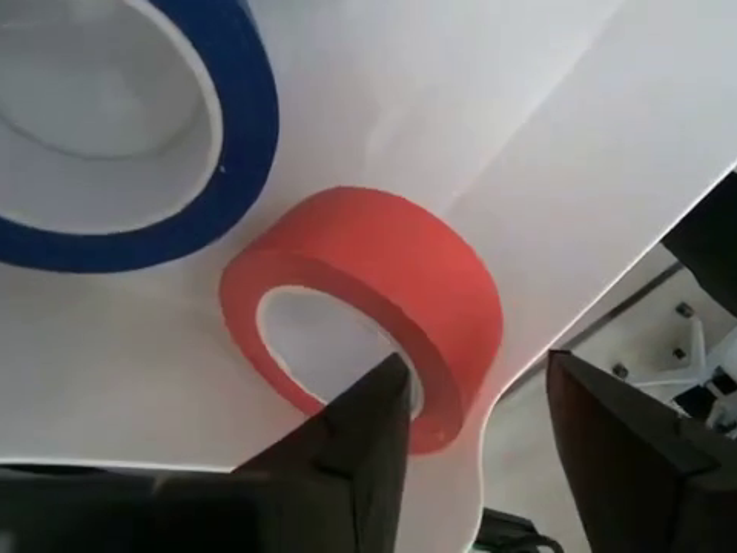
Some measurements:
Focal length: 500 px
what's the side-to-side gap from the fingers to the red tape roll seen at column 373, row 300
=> left by 0.020 metres
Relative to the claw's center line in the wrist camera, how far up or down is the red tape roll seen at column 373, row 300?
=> up by 0.021 metres
